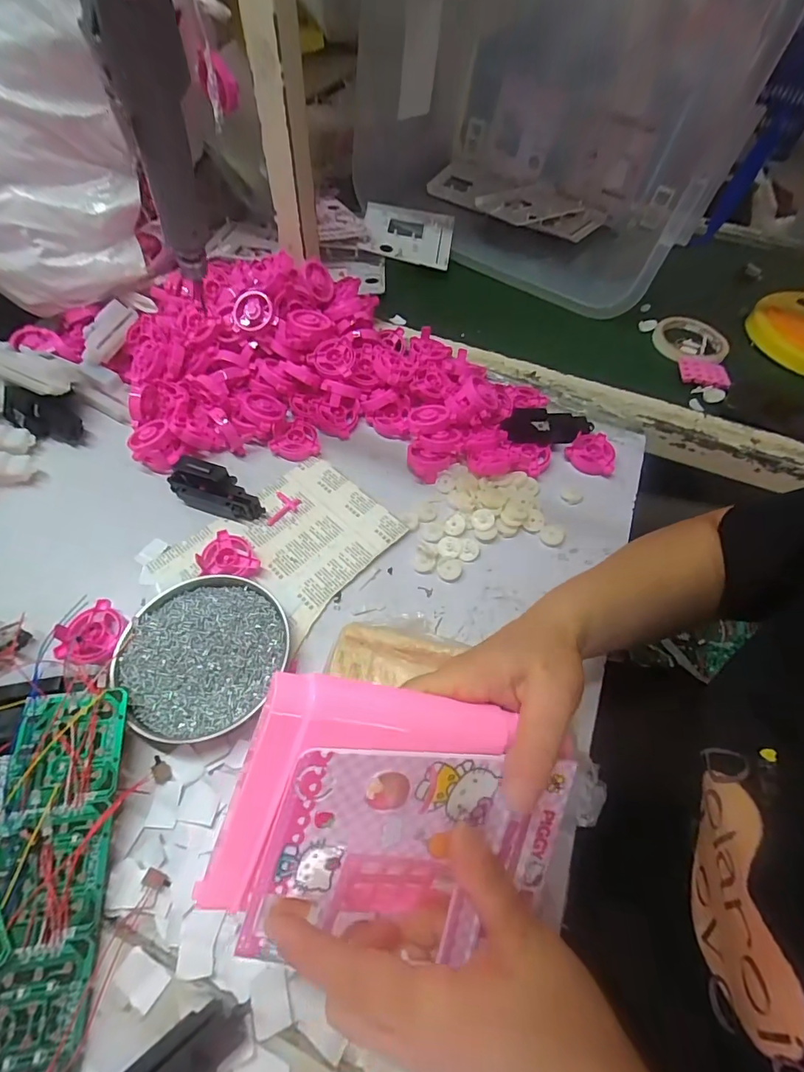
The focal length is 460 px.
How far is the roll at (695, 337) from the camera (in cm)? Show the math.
Opposite edges: (651, 339), (727, 340)
Actual size ≈ 10.7 cm
Apparent size = √((727 − 651)² + (340 − 339)²) = 76 px
Depth = focal length × actual size / apparent size = 460 × 10.7 / 76 = 64.8 cm
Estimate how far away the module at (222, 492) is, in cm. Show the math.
Opposite edges: (167, 477), (265, 513)
Actual size ≈ 10.5 cm
Apparent size = √((265 − 167)² + (513 − 477)²) = 104 px
Depth = focal length × actual size / apparent size = 460 × 10.5 / 104 = 46.4 cm
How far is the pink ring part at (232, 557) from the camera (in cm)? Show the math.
Opposite edges: (194, 558), (259, 559)
Actual size ≈ 6.1 cm
Apparent size = √((259 − 194)² + (559 − 558)²) = 65 px
Depth = focal length × actual size / apparent size = 460 × 6.1 / 65 = 43.2 cm
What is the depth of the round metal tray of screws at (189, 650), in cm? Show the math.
Opposite edges: (110, 662), (288, 662)
Actual size ≈ 14.8 cm
Apparent size = 288 − 110 = 178 px
Depth = focal length × actual size / apparent size = 460 × 14.8 / 178 = 38.2 cm
